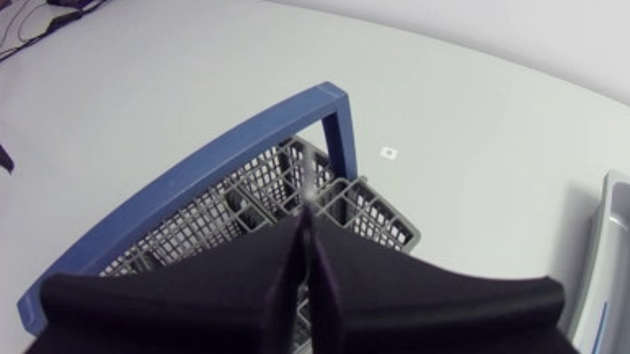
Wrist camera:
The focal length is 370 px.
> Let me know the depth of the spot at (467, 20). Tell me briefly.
Depth: 52.4 centimeters.
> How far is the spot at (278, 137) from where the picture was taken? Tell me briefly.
Depth: 17.5 centimeters.
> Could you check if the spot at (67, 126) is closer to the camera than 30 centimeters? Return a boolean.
false
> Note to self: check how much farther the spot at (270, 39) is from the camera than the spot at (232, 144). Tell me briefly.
42.1 centimeters, approximately.
